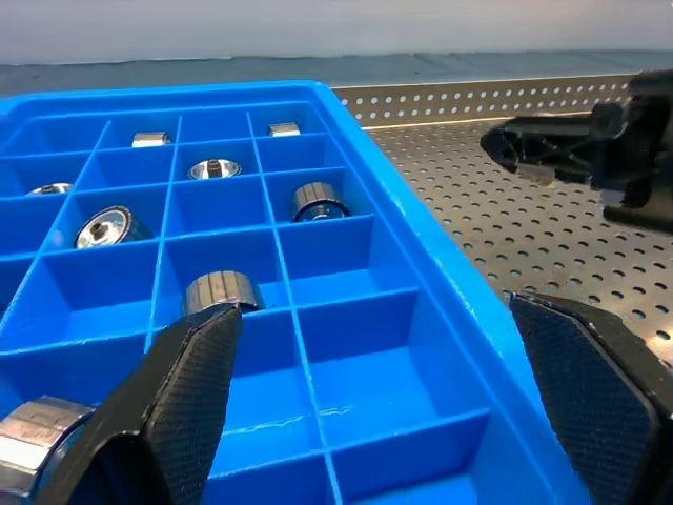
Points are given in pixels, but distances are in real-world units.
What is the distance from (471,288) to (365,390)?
0.06 meters

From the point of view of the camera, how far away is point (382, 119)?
0.42m

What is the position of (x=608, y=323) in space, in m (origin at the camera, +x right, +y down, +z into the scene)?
(0.050, 0.012, 0.077)

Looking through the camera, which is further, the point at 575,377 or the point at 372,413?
the point at 372,413

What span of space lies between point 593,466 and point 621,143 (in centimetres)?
12.1

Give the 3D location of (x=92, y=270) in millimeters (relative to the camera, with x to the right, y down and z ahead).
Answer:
(-113, 6, 189)

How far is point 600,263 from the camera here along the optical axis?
26.6 cm

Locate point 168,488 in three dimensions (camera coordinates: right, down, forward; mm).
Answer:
(-27, 36, 65)

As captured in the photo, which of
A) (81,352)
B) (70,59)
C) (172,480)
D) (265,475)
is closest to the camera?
(172,480)

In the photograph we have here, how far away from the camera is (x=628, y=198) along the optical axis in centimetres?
15.2

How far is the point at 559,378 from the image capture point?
0.08m

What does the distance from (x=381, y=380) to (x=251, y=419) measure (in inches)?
2.14

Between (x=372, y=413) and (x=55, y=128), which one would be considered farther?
(x=55, y=128)

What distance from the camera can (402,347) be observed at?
18.7 cm

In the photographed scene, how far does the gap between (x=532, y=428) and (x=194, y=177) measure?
0.23 meters

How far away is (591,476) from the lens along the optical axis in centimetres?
7.3

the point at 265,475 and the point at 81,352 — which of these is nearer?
the point at 265,475

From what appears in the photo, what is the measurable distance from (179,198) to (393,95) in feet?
0.86

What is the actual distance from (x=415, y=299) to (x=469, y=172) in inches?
8.78

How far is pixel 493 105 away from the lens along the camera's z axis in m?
0.45

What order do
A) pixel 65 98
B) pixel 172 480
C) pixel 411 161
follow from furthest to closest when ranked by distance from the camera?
pixel 411 161
pixel 65 98
pixel 172 480

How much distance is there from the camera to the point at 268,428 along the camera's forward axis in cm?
15.7

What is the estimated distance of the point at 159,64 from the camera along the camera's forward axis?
0.57 meters
